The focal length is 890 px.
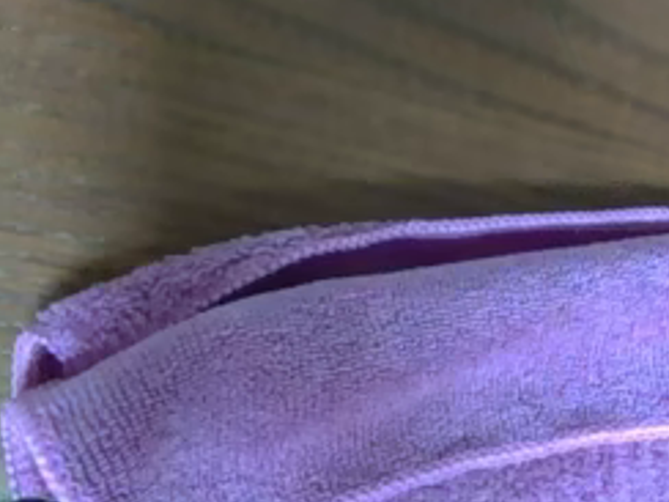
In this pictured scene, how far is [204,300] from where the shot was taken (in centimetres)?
18.7

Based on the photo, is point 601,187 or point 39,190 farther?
point 601,187

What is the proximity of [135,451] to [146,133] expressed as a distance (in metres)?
0.072

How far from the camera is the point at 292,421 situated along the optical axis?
7.42 inches

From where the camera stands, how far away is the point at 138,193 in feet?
0.663

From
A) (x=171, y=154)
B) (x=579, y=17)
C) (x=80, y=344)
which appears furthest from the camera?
(x=579, y=17)

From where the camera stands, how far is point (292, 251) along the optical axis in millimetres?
194

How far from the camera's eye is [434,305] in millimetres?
199

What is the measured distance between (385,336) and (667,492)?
0.302 ft

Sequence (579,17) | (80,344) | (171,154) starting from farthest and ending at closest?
(579,17)
(171,154)
(80,344)

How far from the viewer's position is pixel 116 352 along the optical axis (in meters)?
0.178

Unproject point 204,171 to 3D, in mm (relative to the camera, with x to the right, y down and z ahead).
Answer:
(-30, -18, 206)

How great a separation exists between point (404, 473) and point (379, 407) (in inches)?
0.68

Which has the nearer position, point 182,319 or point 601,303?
point 182,319

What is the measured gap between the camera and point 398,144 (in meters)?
0.217

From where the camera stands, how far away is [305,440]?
0.191 meters

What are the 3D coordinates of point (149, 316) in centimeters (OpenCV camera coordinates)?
(-3.8, 1.3, 18.4)

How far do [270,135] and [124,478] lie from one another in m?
0.084

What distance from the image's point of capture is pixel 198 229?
0.672ft

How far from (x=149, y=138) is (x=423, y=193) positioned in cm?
6.6

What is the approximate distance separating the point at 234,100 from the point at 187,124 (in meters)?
0.012

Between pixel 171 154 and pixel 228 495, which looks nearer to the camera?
pixel 228 495

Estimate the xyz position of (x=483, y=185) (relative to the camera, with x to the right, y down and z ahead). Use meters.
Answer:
(0.037, -0.016, 0.221)
